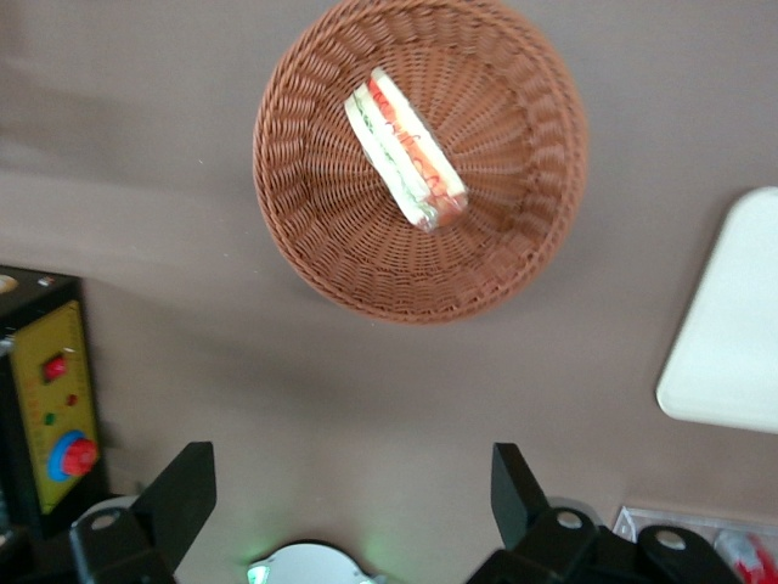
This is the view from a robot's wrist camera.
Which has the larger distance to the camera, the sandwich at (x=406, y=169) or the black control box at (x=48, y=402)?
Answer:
The black control box
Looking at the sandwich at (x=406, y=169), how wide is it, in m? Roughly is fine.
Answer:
0.05 metres
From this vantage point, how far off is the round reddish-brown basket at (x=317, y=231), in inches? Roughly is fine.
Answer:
19 inches
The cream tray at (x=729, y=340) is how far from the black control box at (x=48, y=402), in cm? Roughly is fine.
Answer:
75 centimetres
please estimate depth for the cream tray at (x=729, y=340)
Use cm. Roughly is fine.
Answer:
51 centimetres
